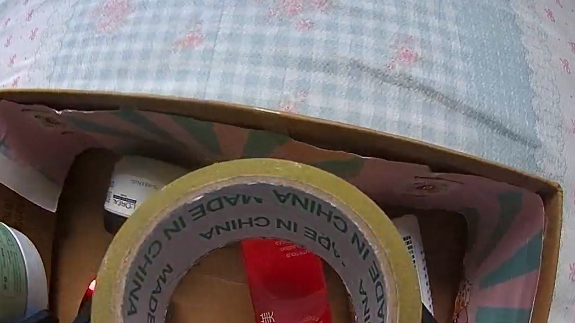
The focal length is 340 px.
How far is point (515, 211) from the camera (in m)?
0.131
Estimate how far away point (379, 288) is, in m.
0.092
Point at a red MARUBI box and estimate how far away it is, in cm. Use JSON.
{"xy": [291, 321], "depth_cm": 16.9}
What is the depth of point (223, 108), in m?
0.128
